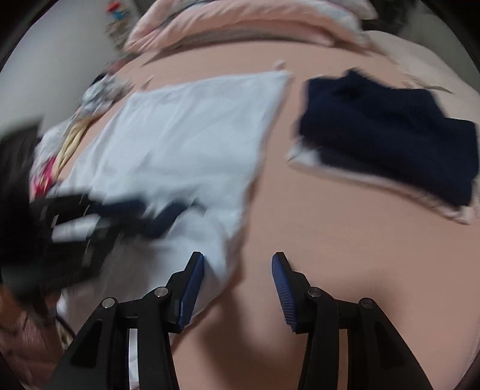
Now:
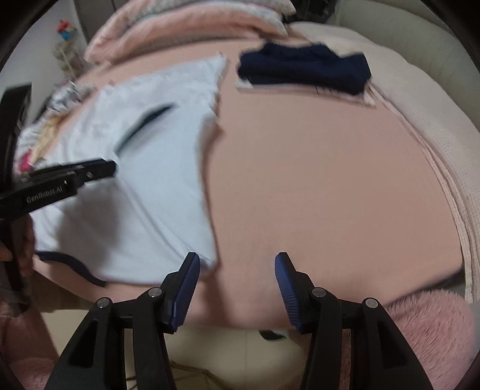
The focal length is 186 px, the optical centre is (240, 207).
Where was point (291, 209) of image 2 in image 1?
out of view
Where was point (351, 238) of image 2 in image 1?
out of view
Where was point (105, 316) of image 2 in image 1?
on the gripper
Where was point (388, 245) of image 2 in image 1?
out of view
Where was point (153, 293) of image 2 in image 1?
on the gripper
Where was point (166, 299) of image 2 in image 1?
on the gripper
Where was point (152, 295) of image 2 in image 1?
on the gripper
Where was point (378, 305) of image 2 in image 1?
on the gripper
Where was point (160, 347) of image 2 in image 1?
on the gripper
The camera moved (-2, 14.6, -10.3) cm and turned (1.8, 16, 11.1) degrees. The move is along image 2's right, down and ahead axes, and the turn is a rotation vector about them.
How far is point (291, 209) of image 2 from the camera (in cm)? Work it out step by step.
In image 1: out of view, so can't triangulate
Estimated depth ~ 15.1 cm
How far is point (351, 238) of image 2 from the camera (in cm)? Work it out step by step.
In image 1: out of view, so can't triangulate
Estimated depth ~ 13.5 cm
